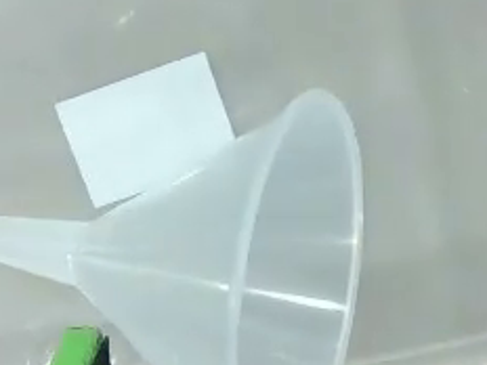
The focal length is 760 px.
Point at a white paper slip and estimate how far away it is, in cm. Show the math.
Pixel: (139, 129)
Opposite edges: (75, 158), (221, 105)
Apparent size = sqrt((221 - 75)^2 + (158 - 105)^2) = 155 px
Actual size: about 5.1 cm
Distance = focal length * actual size / apparent size = 760 * 5.1 / 155 = 25.0 cm
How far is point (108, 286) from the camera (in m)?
0.24
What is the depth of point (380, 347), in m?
0.25
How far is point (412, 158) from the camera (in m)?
0.24
